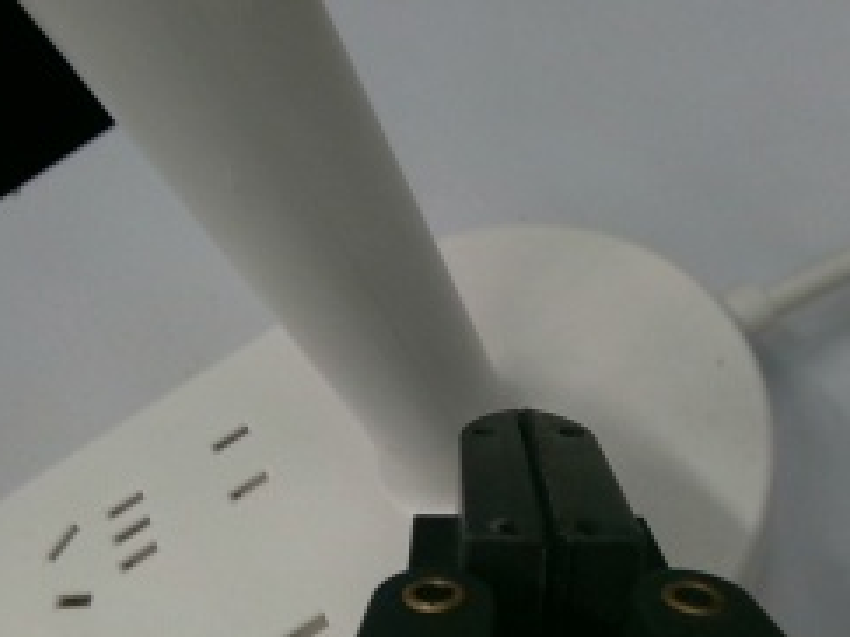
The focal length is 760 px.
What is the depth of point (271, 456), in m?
0.15
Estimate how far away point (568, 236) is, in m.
0.15
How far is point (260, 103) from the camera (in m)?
0.07
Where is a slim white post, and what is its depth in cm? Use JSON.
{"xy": [218, 75], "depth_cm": 6.4}
